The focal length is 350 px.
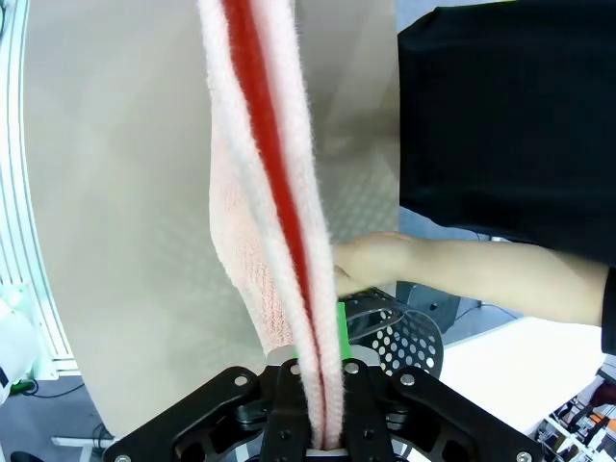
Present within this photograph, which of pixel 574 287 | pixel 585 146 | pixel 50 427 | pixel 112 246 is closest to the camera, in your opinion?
pixel 585 146

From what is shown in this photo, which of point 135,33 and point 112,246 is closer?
point 135,33

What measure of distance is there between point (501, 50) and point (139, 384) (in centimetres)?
76.0

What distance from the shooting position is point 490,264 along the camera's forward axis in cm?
37.5

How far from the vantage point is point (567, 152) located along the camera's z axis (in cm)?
29.5

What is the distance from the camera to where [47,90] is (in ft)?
1.23

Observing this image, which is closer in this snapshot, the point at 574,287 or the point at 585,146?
the point at 585,146

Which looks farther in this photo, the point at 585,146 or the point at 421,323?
the point at 421,323

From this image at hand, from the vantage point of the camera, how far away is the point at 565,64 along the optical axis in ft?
0.88

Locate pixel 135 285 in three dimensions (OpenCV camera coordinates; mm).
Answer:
(-270, 75, 491)

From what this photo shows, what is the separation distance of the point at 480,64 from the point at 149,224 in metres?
0.51

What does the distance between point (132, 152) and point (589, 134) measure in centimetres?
56.8

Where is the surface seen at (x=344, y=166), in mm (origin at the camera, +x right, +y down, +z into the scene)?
(54, -110, 536)

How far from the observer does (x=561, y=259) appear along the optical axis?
13.33 inches

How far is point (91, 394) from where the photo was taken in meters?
0.51

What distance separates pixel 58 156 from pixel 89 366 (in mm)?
359

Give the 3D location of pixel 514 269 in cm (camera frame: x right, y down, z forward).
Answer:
(24.2, 3.9, 36.2)

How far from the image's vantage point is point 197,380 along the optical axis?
22.22 inches

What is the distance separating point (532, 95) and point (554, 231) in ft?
0.53

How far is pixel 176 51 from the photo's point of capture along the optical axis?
0.42 metres

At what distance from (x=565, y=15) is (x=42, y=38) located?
2.280 feet

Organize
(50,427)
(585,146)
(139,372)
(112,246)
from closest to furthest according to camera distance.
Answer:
(585,146)
(112,246)
(139,372)
(50,427)

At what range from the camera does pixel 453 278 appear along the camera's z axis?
15.38 inches
